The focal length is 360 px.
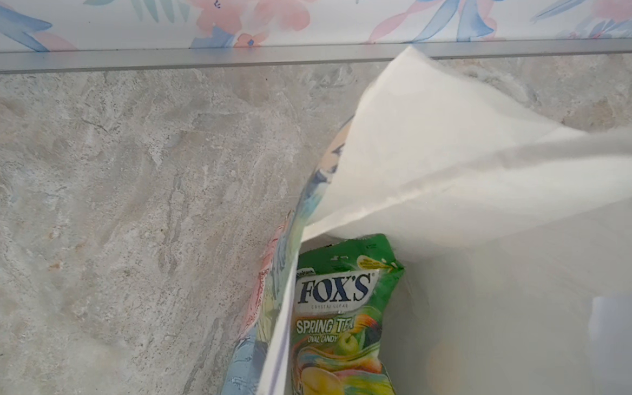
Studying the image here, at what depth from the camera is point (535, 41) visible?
1.950 feet

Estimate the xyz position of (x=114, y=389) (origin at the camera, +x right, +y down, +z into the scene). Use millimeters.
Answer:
(-173, 154, 283)

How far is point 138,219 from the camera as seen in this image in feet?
1.095

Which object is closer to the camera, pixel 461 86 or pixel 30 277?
pixel 461 86

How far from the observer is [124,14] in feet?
1.212

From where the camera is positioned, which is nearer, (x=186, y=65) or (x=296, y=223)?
(x=296, y=223)

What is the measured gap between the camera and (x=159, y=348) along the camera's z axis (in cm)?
30.4

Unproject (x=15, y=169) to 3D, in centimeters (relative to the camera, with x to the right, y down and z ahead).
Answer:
(-29.1, -2.6, 31.4)

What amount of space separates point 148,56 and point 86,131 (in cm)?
11.7

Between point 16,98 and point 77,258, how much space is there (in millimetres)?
173

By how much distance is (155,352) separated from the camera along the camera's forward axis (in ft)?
0.989

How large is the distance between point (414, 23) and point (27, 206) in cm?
49.5

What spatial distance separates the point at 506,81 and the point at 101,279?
546 mm

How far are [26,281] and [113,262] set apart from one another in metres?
0.075

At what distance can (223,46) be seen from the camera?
0.444m

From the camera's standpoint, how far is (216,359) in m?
0.316

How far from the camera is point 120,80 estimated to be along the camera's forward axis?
375mm

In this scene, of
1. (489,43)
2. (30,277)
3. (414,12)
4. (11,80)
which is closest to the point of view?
(30,277)

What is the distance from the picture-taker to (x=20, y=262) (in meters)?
0.290

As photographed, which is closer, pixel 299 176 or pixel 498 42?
pixel 299 176

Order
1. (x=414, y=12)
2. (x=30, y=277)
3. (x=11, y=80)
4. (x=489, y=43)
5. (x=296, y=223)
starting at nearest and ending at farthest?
(x=296, y=223)
(x=30, y=277)
(x=11, y=80)
(x=414, y=12)
(x=489, y=43)

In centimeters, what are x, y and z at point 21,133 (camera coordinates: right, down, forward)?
(-29.4, -6.0, 32.5)

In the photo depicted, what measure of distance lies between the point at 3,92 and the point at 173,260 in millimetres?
241
